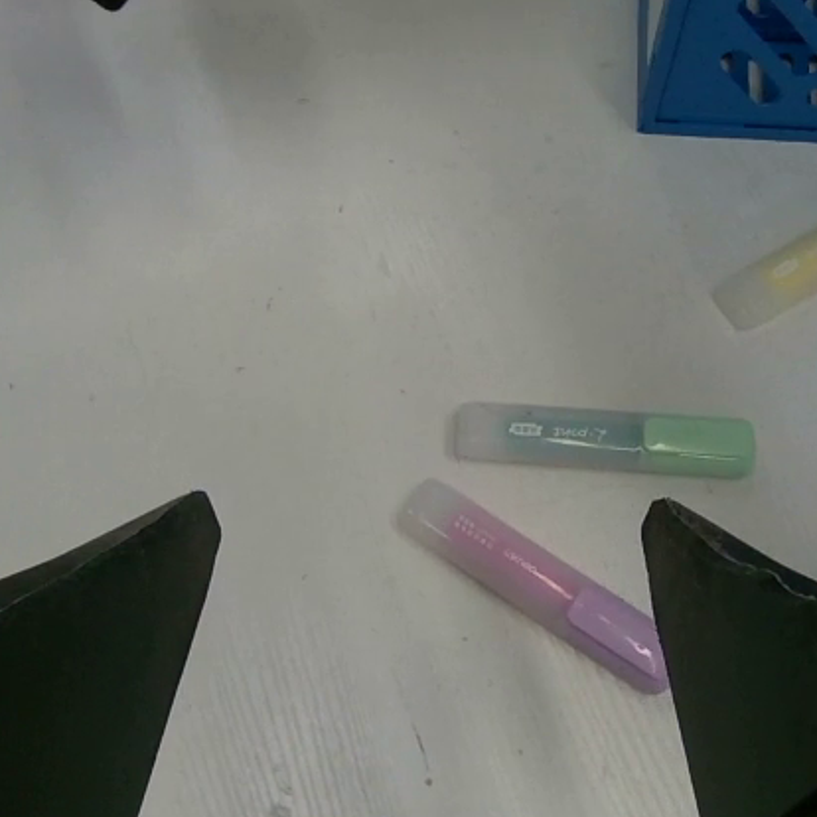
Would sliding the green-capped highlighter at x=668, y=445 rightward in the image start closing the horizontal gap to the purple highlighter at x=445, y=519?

no

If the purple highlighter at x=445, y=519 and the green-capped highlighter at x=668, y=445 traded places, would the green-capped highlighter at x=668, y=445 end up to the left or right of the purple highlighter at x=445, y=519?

left

